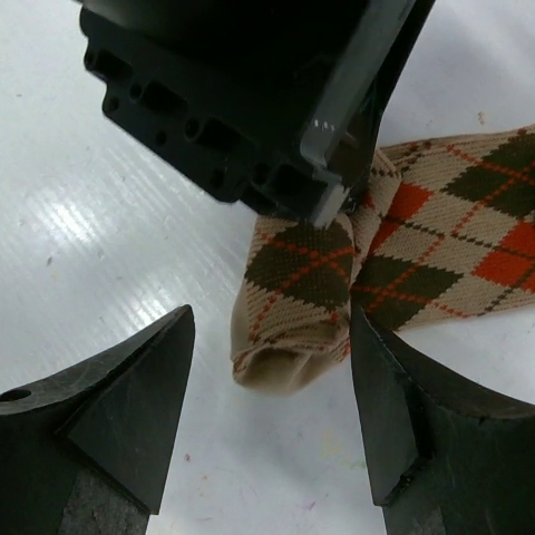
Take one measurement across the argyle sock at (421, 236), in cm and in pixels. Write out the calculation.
Real size ≈ 7.8 cm
Endpoints: (391, 147), (450, 318)
Size in pixels = √((450 - 391)² + (318 - 147)²) = 181 px
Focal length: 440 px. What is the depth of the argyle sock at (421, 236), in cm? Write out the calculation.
Depth = focal length × real size / size in pixels = 440 × 7.8 / 181 = 19.0 cm
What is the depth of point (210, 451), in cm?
19.3
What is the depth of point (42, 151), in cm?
20.4
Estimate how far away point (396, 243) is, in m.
0.187
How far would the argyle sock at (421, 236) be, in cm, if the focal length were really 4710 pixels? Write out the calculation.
Depth = focal length × real size / size in pixels = 4710 × 7.8 / 181 = 203.0 cm
